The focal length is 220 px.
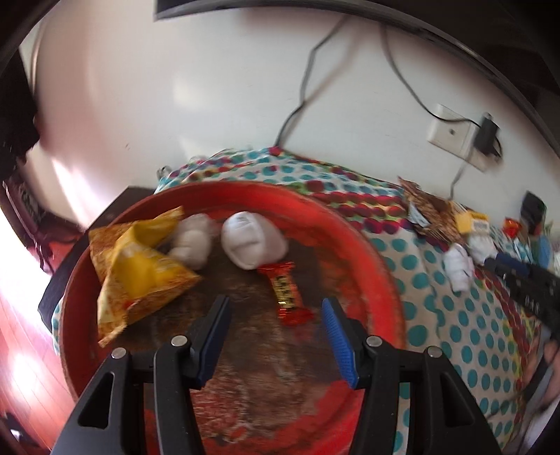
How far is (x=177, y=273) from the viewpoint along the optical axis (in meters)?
0.152

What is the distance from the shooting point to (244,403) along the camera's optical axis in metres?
0.133

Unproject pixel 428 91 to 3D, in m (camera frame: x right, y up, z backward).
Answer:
(0.276, 0.272, -0.240)

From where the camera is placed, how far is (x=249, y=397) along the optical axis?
137mm

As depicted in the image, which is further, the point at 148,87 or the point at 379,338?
the point at 148,87

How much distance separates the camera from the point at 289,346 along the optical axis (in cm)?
17.1

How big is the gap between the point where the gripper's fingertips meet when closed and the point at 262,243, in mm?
78

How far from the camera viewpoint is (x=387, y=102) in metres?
0.287

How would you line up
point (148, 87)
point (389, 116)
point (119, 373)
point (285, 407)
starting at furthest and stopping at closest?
point (148, 87)
point (389, 116)
point (285, 407)
point (119, 373)

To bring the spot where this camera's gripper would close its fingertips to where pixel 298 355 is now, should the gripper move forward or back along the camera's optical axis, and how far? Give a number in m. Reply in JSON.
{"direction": "forward", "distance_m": 0.035}

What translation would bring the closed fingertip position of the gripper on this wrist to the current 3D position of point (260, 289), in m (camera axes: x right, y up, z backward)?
(-0.015, -0.013, -0.077)

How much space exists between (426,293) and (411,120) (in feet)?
1.022

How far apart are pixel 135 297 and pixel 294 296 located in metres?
0.137

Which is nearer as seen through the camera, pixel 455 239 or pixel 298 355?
pixel 298 355

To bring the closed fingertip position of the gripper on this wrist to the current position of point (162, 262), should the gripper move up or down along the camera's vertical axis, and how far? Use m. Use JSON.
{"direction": "up", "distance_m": 0.019}

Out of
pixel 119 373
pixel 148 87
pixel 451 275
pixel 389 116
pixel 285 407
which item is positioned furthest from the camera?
pixel 148 87

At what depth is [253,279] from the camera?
21.4cm

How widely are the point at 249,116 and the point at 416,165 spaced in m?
0.354

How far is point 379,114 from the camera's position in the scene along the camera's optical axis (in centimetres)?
30.9

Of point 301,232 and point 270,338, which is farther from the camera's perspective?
point 301,232

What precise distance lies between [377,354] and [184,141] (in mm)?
531

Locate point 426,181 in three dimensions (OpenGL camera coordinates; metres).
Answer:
(0.323, 0.130, -0.369)

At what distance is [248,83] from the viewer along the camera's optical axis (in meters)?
0.322

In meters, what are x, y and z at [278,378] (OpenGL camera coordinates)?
(0.002, -0.112, -0.150)

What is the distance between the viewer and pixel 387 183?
0.383 m

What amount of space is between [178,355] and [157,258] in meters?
0.105

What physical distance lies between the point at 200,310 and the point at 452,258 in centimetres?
32.5
